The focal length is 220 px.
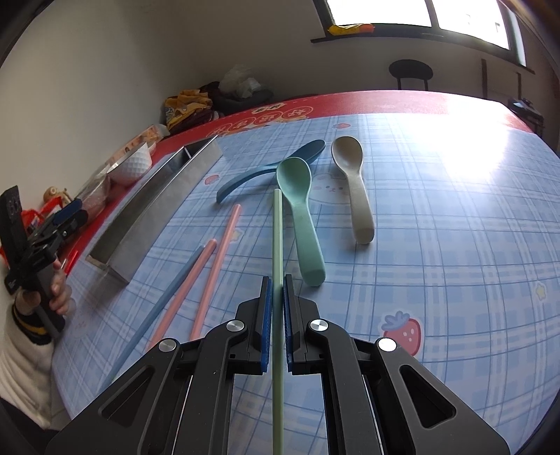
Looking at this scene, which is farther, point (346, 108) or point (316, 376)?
point (346, 108)

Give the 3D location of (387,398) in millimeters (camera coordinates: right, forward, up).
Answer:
(33, 44, -49)

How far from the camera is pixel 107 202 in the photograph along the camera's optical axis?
0.486 metres

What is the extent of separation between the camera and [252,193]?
0.244 metres

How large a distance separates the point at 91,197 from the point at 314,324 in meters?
0.593

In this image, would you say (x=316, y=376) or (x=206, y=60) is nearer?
(x=316, y=376)

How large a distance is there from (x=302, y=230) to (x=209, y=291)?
3.41 inches

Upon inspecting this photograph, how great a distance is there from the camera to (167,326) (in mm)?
154

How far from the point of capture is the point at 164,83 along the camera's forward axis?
877 mm

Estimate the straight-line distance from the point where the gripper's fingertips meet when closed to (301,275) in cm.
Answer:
2.2

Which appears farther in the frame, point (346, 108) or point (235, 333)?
point (346, 108)

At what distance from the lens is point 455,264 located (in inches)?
4.41

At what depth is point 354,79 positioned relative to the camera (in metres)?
0.917

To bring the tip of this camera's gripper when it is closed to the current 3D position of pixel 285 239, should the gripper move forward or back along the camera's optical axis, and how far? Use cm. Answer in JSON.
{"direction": "forward", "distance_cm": 5.2}

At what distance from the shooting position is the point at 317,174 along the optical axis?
23.2 cm

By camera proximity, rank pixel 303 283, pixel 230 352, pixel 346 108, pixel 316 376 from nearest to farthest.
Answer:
pixel 230 352 → pixel 316 376 → pixel 303 283 → pixel 346 108

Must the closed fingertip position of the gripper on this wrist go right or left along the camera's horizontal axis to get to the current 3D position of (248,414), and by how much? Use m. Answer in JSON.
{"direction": "left", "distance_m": 0.017}

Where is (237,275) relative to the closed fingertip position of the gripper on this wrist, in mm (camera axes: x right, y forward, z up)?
(-33, 42, 2)

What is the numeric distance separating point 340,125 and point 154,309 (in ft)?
1.170

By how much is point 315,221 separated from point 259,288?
0.244ft

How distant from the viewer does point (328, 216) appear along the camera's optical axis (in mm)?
183

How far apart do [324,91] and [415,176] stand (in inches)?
45.00

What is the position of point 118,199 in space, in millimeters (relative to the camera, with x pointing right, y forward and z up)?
(-416, 455, 87)

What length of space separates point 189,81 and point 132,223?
1.238 m

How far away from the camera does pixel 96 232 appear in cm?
37.5

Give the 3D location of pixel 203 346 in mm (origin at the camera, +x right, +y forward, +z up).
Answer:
(-25, 64, -39)

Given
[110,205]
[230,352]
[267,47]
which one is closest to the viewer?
[230,352]
